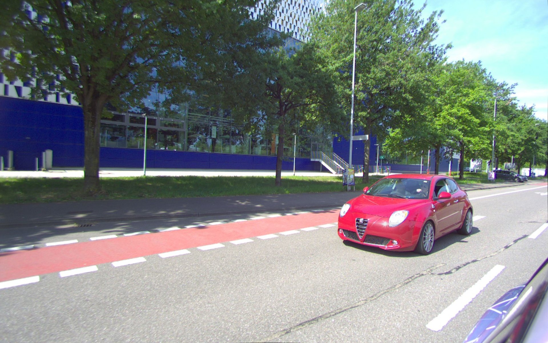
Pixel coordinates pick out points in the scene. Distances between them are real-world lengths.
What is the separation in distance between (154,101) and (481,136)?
107 feet

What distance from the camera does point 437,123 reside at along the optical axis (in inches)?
1219

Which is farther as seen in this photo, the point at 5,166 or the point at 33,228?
the point at 5,166

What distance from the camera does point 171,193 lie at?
11.9 meters

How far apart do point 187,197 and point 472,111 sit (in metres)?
36.1

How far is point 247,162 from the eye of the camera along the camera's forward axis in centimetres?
3316

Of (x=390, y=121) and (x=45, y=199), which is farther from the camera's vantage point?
(x=390, y=121)

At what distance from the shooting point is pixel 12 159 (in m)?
19.7

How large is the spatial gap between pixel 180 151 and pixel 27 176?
1331cm

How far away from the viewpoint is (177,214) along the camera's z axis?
8.62m

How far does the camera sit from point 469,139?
34784 mm

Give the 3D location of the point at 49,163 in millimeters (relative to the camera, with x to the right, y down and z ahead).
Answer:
(-15680, -329, 20096)

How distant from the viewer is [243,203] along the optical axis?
1076 centimetres

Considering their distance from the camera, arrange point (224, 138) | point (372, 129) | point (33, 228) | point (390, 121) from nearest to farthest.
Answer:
point (33, 228)
point (390, 121)
point (372, 129)
point (224, 138)

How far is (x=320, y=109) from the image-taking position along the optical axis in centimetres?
1719

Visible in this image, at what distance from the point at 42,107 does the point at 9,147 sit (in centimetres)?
344

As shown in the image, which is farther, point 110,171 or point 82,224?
point 110,171

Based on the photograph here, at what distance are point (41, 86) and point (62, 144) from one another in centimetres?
1388

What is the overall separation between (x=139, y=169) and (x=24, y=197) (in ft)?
49.7

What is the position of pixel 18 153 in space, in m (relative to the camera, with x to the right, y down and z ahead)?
(-18.12, -1.02, 20.38)

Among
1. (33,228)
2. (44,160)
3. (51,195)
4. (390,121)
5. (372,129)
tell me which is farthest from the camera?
(372,129)

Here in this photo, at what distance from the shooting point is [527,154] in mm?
59056

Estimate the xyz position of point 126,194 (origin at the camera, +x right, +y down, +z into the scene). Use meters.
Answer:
(-5.94, 1.04, 11.67)
